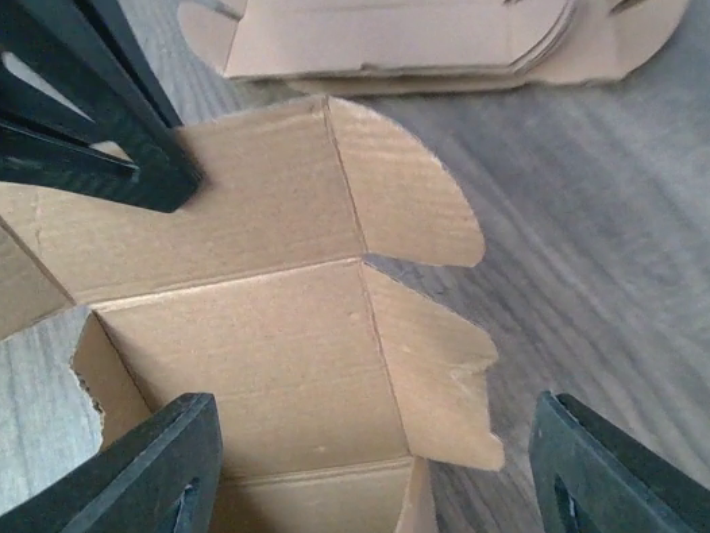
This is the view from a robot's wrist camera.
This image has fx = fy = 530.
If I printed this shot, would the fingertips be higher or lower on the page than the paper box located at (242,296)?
Lower.
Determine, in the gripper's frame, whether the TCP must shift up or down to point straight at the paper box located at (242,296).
Down.
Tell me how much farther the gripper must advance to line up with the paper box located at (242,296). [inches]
About 3.3 in.
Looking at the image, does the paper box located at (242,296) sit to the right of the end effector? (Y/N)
N
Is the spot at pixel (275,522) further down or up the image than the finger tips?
Down.
